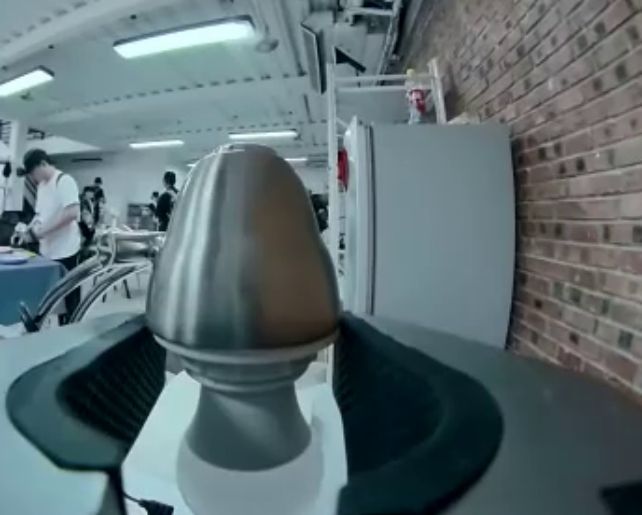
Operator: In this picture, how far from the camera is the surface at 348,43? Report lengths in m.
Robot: 1.895m
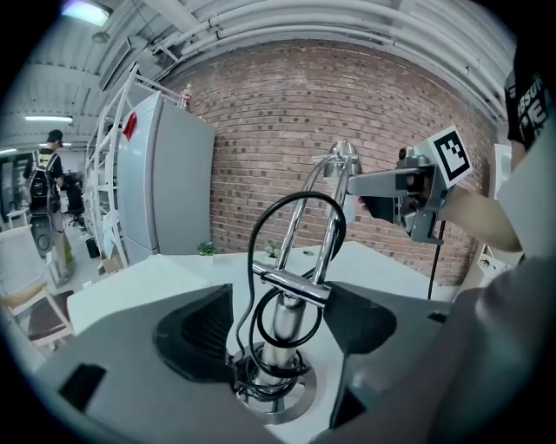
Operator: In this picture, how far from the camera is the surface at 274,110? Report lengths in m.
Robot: 0.823m
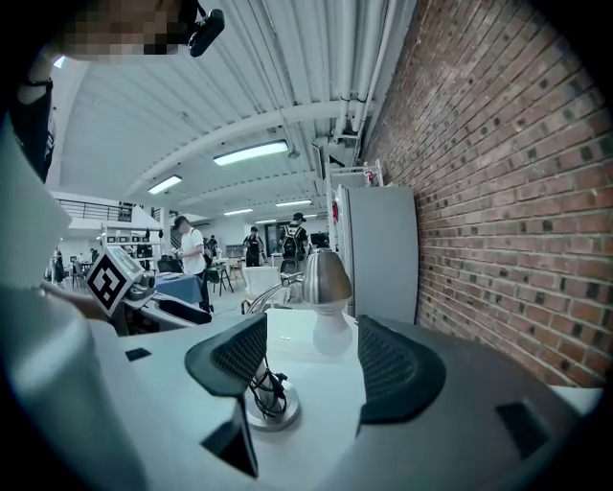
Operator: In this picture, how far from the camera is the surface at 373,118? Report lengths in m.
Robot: 1.425m
